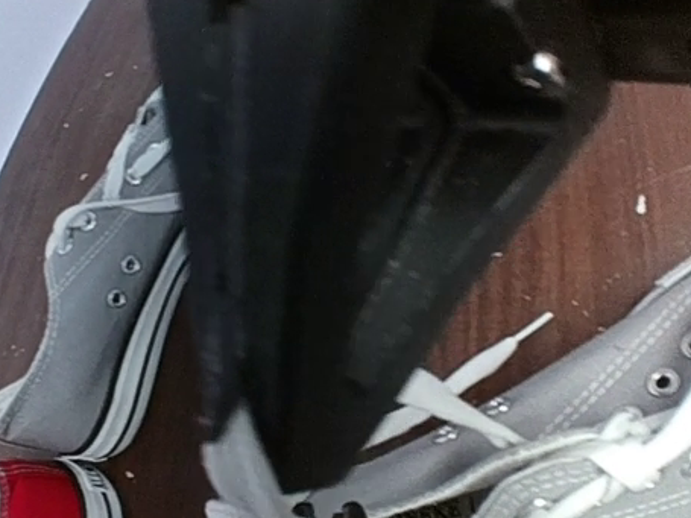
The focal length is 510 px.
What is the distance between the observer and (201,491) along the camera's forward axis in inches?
8.43

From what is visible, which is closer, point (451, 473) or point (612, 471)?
point (612, 471)

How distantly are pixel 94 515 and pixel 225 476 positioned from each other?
0.657 feet

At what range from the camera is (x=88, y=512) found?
20.1 centimetres

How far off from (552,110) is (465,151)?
1.4 centimetres

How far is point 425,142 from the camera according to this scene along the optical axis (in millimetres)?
69

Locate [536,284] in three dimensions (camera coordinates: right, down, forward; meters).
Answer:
(0.077, 0.010, 0.196)

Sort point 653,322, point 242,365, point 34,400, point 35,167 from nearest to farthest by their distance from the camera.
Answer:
point 242,365 → point 653,322 → point 34,400 → point 35,167

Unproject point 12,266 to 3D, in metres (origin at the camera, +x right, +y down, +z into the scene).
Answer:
(-0.263, 0.006, 0.346)

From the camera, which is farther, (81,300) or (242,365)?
(81,300)

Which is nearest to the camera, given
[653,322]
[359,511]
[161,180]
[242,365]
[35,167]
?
[242,365]

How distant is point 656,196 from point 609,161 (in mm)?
26

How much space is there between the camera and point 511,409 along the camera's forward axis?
142mm

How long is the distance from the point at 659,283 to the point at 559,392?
0.213ft

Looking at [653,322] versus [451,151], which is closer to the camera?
[451,151]

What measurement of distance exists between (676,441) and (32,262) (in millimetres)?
395

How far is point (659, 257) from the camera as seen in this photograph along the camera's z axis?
0.589ft

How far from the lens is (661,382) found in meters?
0.126

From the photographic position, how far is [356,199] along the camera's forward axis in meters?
0.046

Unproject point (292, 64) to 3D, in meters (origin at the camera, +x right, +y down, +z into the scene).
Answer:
(-0.005, -0.017, 0.042)

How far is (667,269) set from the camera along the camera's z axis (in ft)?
0.579

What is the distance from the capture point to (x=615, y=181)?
0.651ft

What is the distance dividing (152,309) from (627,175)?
23.1cm
